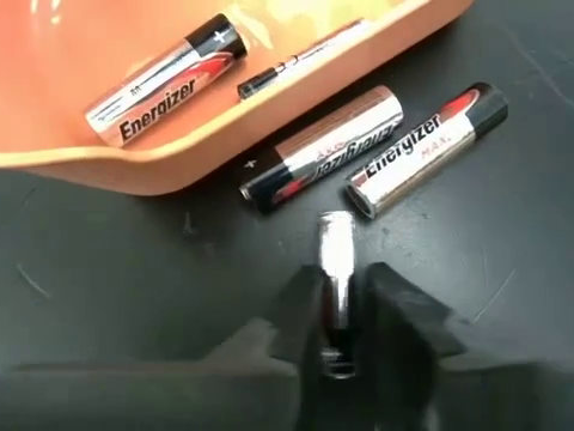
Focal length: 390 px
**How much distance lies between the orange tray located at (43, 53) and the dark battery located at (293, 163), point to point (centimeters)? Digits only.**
8.6

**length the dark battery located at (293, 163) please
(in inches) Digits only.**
2.1

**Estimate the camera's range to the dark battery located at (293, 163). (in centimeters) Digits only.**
11.0

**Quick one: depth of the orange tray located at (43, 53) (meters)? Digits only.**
0.119

